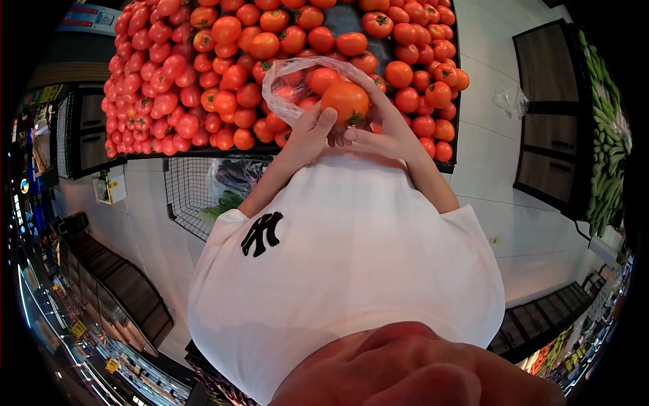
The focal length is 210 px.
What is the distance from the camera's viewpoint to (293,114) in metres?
0.348

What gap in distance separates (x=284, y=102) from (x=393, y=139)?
0.217 meters

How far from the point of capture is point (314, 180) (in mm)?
299

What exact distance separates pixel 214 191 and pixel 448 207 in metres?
1.217

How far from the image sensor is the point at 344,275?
194 millimetres

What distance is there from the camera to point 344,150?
35.4 cm

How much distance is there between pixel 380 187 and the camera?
292 mm

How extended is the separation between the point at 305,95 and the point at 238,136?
20.5cm

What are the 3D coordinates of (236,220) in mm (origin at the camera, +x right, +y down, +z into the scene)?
(-156, 35, 358)

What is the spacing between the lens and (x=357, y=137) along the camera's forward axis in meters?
0.273

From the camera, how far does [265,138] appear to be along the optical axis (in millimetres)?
518

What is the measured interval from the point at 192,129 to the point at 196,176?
0.745 meters

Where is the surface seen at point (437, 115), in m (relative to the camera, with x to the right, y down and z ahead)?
(0.334, -0.248, 0.500)

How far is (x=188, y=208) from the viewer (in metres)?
1.100

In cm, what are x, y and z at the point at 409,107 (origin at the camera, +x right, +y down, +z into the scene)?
(21.3, -22.6, 43.7)

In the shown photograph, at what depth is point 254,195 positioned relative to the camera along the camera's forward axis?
1.226 ft

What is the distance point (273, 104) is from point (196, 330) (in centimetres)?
37.9

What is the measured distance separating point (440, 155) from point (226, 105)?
0.586 meters
